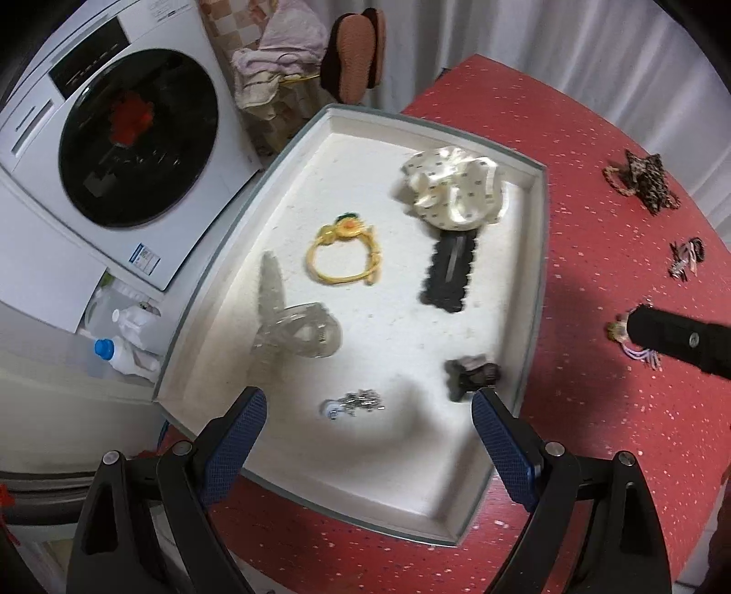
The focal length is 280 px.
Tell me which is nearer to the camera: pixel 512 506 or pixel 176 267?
pixel 512 506

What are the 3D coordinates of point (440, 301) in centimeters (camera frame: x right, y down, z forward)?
(4.6, -0.8, 17.6)

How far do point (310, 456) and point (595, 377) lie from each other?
0.722ft

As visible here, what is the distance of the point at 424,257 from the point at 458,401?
101 mm

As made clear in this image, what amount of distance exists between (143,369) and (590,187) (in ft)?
3.430

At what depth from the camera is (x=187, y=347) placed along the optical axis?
0.165 m

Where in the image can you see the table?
(617, 434)

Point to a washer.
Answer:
(114, 151)

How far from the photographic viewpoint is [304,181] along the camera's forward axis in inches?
8.73

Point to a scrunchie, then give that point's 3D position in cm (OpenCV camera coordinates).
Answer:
[452,188], at (5.6, -8.4, 17.1)

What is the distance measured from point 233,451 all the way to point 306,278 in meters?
0.136

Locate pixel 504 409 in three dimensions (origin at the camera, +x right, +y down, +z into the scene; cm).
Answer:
(4.7, 3.4, 8.6)

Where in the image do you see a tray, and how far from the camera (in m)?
[530,293], 0.164 m

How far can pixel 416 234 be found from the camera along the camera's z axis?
0.655ft

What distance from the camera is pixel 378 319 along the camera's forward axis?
18.2 centimetres

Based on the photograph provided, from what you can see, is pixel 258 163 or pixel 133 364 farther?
pixel 258 163

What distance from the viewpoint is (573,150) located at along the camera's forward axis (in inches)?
9.58

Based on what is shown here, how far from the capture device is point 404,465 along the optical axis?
15.6cm

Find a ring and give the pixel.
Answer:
[343, 254]

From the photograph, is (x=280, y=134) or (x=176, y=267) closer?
(x=176, y=267)

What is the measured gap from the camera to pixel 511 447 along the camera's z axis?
71 millimetres

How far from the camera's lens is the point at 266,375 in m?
0.174

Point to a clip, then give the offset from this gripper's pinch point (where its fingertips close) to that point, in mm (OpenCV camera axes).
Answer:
(450, 274), offset (55, -60, 53)
